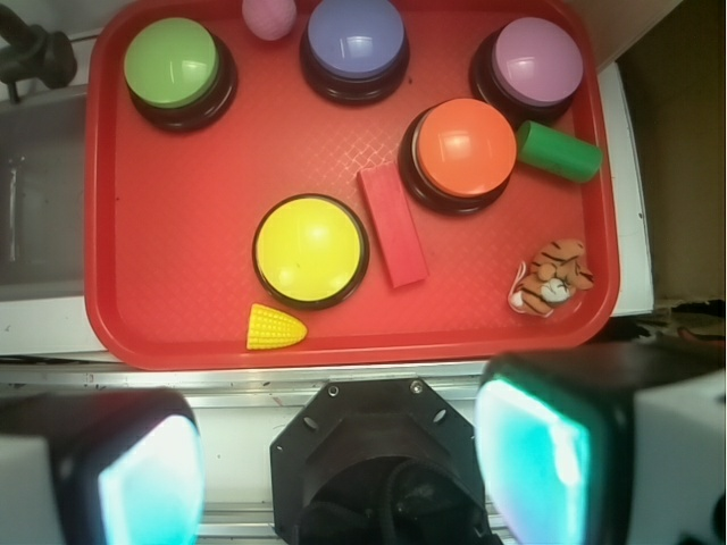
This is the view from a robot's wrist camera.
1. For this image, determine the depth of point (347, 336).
Along the camera's viewing axis, point (347, 336) is 28.8cm out.
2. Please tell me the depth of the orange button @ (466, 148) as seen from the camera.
The orange button @ (466, 148) lies at roughly 26.3cm from the camera.
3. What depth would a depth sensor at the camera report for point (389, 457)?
From the lens, point (389, 457) is about 20.2cm away.
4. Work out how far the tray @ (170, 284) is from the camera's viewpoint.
The estimated depth of the tray @ (170, 284) from the camera is 28.8cm.
